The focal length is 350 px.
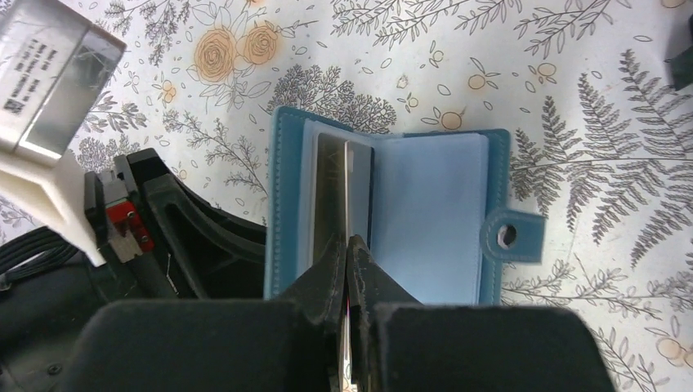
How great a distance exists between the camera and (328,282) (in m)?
0.092

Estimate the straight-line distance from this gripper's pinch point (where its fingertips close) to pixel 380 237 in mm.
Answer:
56

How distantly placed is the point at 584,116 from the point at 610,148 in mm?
19

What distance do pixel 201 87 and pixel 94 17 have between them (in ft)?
0.474

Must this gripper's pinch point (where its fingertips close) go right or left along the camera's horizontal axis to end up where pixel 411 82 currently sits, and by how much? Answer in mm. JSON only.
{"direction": "right", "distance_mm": 36}

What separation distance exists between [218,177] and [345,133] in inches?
5.05

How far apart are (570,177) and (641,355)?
0.091 metres

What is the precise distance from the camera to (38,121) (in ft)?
0.306

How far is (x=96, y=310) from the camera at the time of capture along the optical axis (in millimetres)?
122

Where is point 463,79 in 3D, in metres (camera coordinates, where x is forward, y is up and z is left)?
(0.193, 0.066, -0.063)

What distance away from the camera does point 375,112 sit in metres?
0.213

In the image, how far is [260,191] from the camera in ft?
0.810

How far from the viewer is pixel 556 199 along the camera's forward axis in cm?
17.8

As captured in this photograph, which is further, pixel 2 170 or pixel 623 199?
pixel 623 199

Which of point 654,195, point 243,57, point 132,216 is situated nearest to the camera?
point 132,216

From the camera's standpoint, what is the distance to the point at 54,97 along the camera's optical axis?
94 mm

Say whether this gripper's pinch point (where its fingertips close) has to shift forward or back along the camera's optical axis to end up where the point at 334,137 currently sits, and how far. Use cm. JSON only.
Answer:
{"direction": "forward", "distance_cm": 1.9}

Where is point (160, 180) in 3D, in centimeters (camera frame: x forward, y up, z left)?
(12.4, 0.7, 6.7)

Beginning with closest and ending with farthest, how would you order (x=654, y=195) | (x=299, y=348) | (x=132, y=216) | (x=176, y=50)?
(x=299, y=348)
(x=132, y=216)
(x=654, y=195)
(x=176, y=50)

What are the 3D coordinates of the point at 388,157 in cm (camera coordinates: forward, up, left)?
(20.1, 2.4, -2.2)

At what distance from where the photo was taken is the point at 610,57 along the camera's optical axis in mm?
168

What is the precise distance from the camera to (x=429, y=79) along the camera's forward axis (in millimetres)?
200

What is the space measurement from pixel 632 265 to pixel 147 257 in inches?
8.33

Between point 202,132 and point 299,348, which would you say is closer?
point 299,348

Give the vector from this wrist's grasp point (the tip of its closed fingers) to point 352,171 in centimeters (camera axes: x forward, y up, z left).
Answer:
(3.0, 3.3, -0.2)

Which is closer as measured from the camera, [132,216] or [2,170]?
[2,170]

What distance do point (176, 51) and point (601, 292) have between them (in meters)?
0.322
